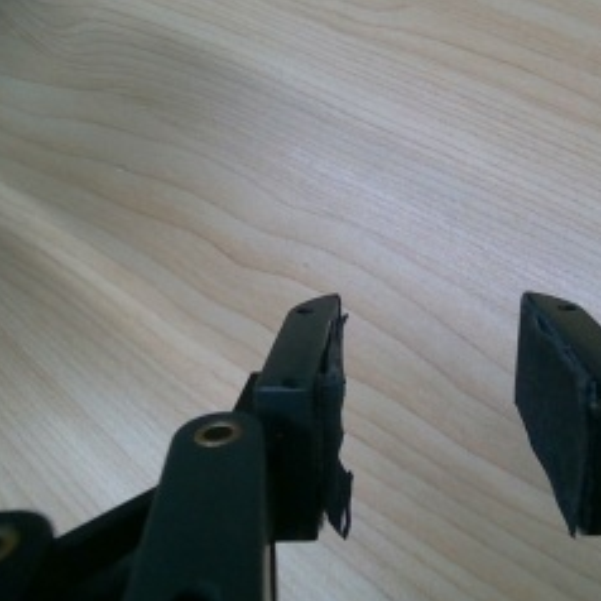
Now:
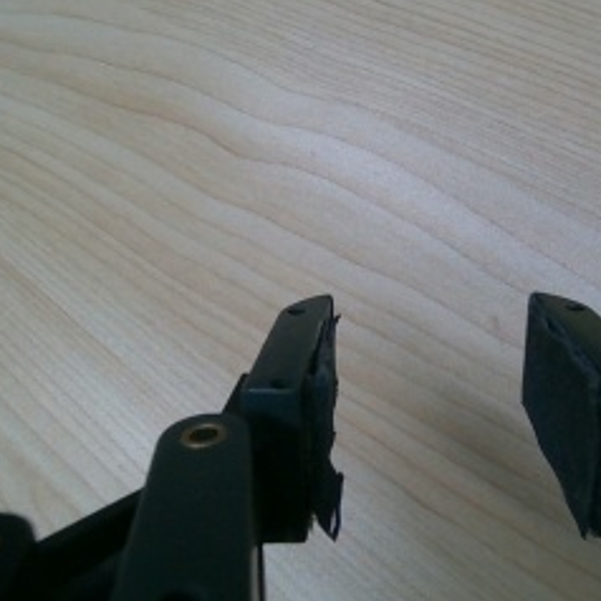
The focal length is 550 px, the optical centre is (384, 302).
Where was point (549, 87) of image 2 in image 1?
[518, 212]
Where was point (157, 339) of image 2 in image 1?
[161, 435]
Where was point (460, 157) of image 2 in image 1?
[437, 275]
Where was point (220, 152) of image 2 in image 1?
[223, 260]
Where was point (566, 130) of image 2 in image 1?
[532, 254]
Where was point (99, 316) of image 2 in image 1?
[109, 410]
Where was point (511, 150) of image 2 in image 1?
[482, 270]
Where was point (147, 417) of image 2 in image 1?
hidden
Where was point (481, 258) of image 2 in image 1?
[452, 371]
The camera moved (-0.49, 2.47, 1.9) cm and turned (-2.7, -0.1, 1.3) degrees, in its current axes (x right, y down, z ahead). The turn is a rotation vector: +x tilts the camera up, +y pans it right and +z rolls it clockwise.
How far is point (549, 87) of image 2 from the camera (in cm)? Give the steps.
Match in image 1: (518, 212)
Lens distortion: small
Corrected for the turn = (518, 212) rotated by (2.7, 0.1, -1.3) degrees = (518, 182)
Shift in y = 182 - 87 = 95 px
Pixels from centre = 182 - 302 = -120 px
Depth = (focal length · move down - pixels from centre · move ahead) / shift = (550 · 2.47 - (-120) · 1.9) / 95 = (1358.5 - (-228)) / 95 = 1586.5 / 95 = 16.7 cm
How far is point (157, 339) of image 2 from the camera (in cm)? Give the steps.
Match in image 1: (161, 435)
Lens distortion: small
Corrected for the turn = (161, 435) rotated by (2.7, 0.1, -1.3) degrees = (167, 413)
Shift in y = 413 - 339 = 74 px
Pixels from centre = 413 - 302 = 111 px
Depth = (focal length · move down - pixels from centre · move ahead) / shift = (550 · 2.47 - 111 · 1.9) / 74 = (1358.5 - 210.9) / 74 = 1147.6 / 74 = 15.5 cm
